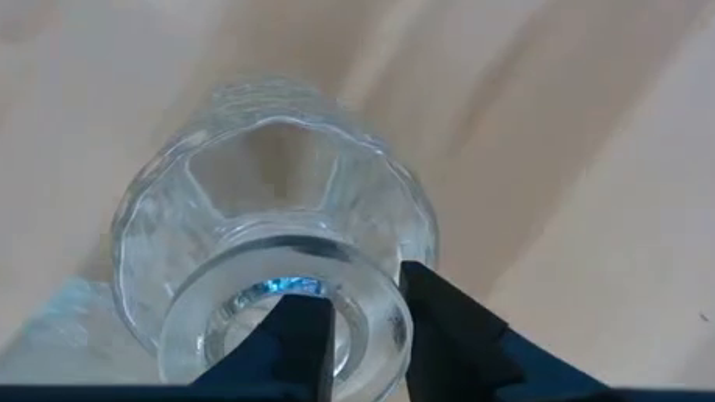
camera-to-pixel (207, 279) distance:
87 mm
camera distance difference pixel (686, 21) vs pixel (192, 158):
71 mm
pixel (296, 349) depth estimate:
66 mm
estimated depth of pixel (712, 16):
181 mm
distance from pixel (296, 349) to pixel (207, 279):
29 mm
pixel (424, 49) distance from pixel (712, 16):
100 mm
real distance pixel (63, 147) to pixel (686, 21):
221 mm
